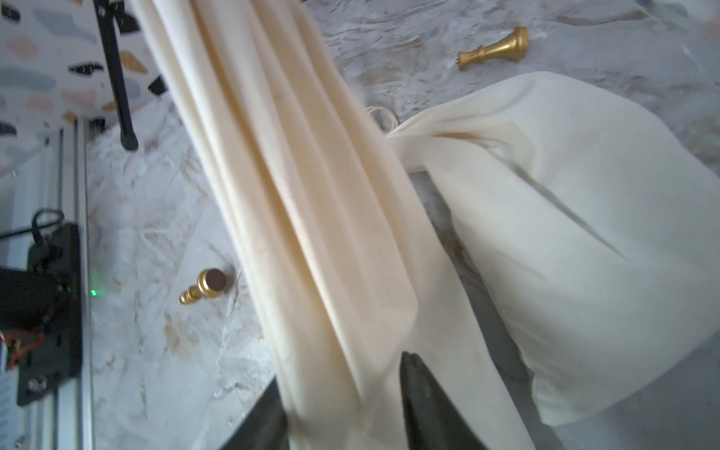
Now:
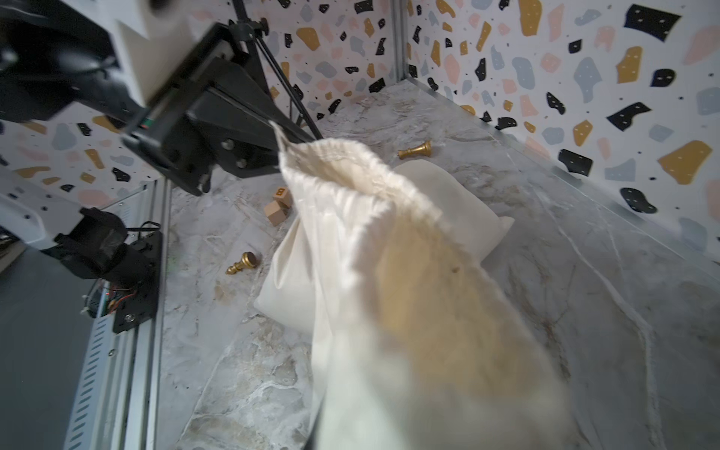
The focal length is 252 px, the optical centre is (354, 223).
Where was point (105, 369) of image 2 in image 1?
out of view
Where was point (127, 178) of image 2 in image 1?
[12, 131]
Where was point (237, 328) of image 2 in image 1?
[207, 408]
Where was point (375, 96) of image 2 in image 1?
out of view
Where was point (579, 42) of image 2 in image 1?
out of view
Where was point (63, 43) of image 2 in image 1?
moved
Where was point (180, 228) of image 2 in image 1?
[103, 214]
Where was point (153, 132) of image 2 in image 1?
moved
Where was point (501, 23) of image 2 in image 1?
out of view
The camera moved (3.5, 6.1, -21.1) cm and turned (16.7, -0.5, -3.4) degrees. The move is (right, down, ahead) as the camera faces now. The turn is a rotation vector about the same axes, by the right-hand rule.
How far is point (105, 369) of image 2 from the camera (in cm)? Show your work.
Match in image 1: out of view, so can't triangulate
Estimated depth: about 39.3 cm
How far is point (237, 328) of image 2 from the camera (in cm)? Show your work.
Match in image 1: (207, 408)
Lens distortion: small, but non-square pixels can throw off triangulation
Estimated depth: about 39.0 cm
